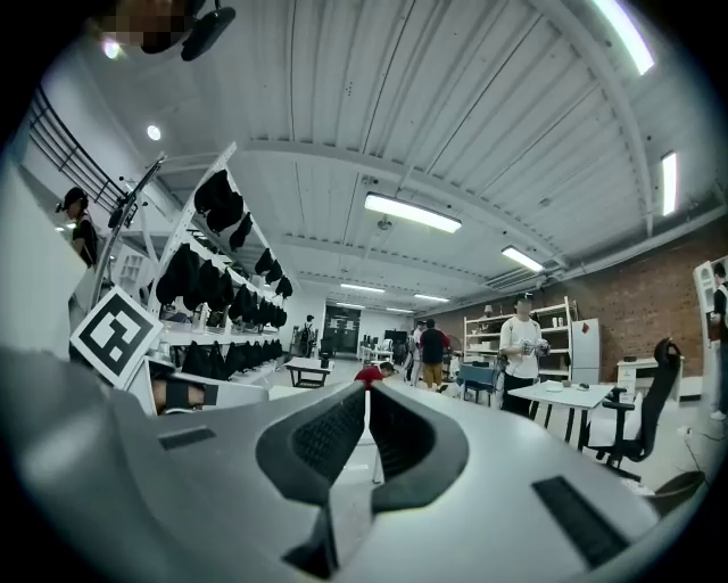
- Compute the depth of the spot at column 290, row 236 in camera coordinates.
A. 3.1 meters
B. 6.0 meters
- A
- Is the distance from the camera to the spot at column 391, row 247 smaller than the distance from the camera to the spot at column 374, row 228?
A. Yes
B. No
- B
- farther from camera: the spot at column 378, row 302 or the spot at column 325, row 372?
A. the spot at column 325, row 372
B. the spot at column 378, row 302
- B
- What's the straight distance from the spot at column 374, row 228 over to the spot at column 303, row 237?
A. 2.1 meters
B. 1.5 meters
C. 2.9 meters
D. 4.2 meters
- B
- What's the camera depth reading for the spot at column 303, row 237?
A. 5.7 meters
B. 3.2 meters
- B
